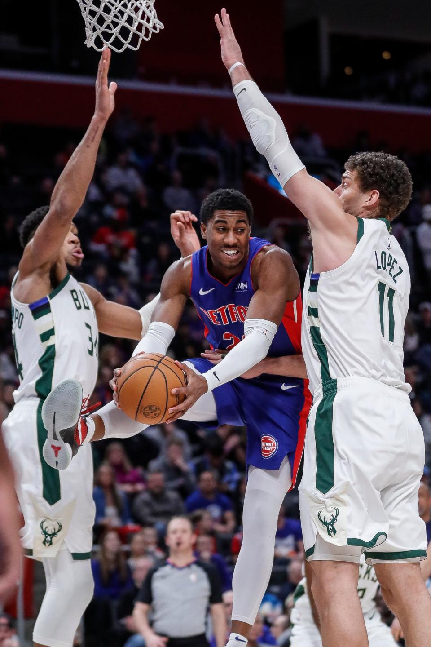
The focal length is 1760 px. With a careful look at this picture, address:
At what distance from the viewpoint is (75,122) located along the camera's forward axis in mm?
33781

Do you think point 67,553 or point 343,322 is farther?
point 67,553

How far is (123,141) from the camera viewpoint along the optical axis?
3194 centimetres

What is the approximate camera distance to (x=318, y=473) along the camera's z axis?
7.72m

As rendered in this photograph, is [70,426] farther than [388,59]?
No

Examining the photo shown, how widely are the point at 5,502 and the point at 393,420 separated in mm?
4286

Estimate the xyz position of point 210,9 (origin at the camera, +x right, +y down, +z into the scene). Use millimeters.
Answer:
(-100, -6626, 37187)

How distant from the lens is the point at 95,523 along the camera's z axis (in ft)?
58.6

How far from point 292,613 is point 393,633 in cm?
74

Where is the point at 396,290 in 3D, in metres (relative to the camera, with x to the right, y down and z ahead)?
(0.85, -0.16, 8.31)

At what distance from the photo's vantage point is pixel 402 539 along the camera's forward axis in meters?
7.78

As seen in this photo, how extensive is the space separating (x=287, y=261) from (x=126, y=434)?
130cm

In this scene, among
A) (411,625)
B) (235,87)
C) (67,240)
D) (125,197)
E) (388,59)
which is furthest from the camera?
(388,59)

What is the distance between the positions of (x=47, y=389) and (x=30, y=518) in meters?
0.78

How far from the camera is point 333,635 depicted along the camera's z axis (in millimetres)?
7344

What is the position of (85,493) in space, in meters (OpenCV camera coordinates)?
(-0.73, 0.96, 9.95)

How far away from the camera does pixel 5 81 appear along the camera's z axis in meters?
32.6

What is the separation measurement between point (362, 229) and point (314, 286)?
0.35 metres

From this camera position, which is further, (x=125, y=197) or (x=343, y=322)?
(x=125, y=197)

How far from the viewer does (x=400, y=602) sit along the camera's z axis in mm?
7777

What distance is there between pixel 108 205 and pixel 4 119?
464 cm

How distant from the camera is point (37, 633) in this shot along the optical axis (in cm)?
947

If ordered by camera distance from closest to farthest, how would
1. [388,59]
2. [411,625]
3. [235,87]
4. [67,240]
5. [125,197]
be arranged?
[411,625], [235,87], [67,240], [125,197], [388,59]
